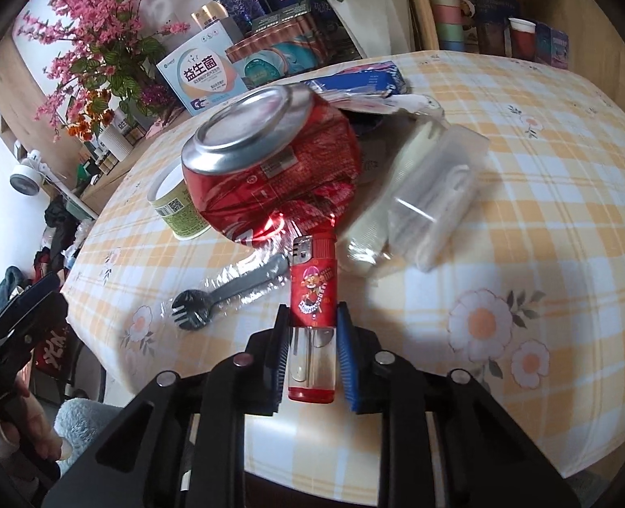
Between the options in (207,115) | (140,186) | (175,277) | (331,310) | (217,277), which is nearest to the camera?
(331,310)

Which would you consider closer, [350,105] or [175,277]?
[350,105]

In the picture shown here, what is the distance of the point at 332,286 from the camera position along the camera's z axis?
0.387ft

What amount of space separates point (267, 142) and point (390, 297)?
0.101m

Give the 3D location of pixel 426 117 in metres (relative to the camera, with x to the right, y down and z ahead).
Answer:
(0.077, -0.091, 0.138)

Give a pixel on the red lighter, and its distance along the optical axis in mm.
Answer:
[314, 311], 113 mm

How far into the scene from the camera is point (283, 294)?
0.159 meters

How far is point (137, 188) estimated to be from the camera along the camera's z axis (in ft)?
1.326

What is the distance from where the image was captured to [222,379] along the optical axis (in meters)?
0.068

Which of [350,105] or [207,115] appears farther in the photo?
[207,115]

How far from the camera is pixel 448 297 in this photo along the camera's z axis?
0.395ft

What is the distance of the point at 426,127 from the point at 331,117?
0.072 meters

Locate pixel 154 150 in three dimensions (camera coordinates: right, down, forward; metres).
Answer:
(-0.417, -0.271, 0.524)

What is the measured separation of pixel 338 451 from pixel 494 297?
11.6 centimetres

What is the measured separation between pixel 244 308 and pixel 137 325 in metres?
0.133

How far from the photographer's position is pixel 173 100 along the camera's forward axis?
0.776 meters

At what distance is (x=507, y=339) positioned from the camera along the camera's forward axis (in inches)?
3.75

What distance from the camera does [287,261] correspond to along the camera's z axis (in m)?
0.150

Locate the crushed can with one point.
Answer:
[271, 164]
